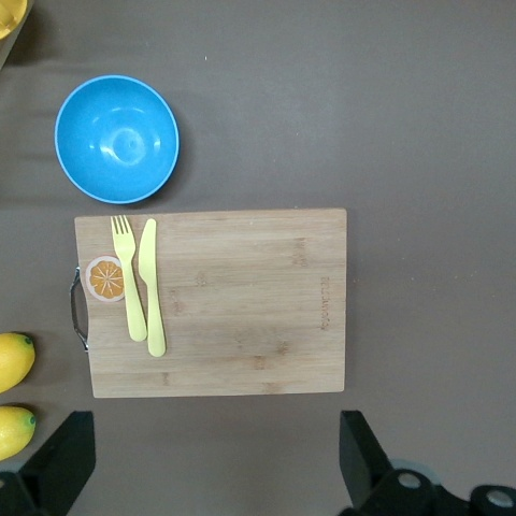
Find the distance between the pale yellow fork and the camera. Use millimetres. Number only.
510
In the image from the wrist camera, what shift lines the gripper up on the pale yellow fork in millimetres?
left 132, then up 17
What's the planar correction from the current tool axis to the glossy blue bowl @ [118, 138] in millimetres?
left 137, then up 179
Determine whether the gripper is lined up with the rectangular wooden cutting board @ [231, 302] to a tolerance of 9mm.
No.
What's the approach-axis offset to the rectangular wooden cutting board from the fingertips in millimetres? Number only.
356
If the hand keeps moving straight where it points, how far until the fingertips are level with the glossy blue bowl in millimetres? Number only.
337
